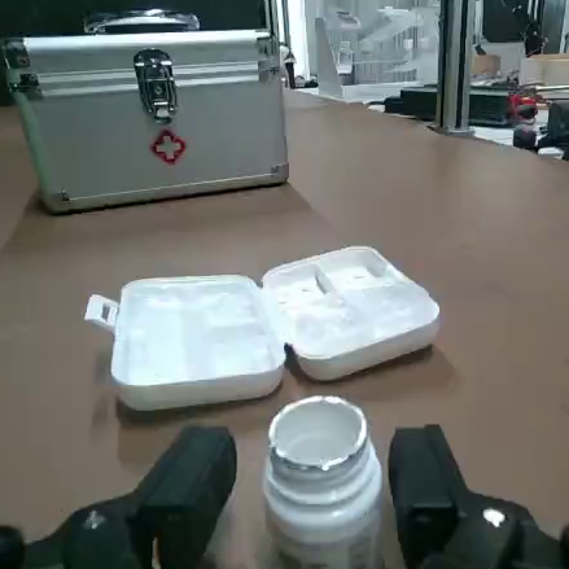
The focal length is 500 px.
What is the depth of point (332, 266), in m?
0.320
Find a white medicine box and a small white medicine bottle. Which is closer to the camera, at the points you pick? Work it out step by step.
White medicine box: pixel (267, 320), depth ≈ 26.4 cm
Small white medicine bottle: pixel (320, 494), depth ≈ 12.4 cm
Compare the depths: 12.4 < 26.4
Closer to the camera: small white medicine bottle
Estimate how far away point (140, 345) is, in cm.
23.6
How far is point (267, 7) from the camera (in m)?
1.690
